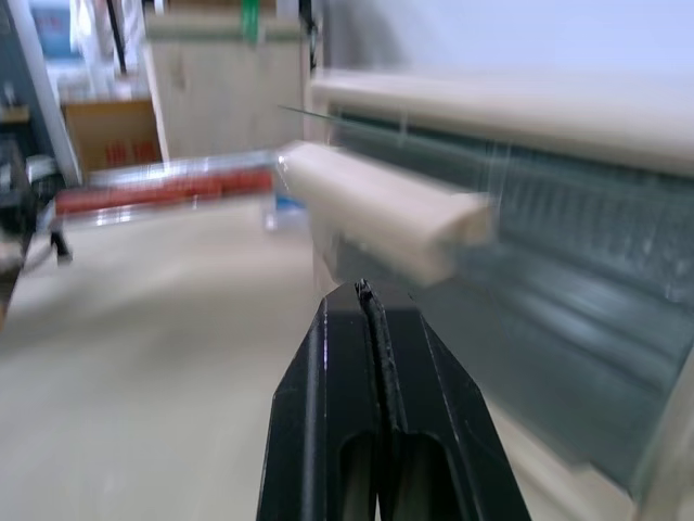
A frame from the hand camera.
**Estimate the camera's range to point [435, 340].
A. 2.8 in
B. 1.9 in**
A.

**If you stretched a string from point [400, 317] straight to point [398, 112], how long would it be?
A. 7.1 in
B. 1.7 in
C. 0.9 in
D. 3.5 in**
A.

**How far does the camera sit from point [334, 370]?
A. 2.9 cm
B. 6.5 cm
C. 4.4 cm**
B.

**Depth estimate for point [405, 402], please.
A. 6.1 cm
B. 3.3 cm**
A.

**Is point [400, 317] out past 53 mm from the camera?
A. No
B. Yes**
B.

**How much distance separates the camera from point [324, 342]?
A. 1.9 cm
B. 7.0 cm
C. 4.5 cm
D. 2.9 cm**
B.

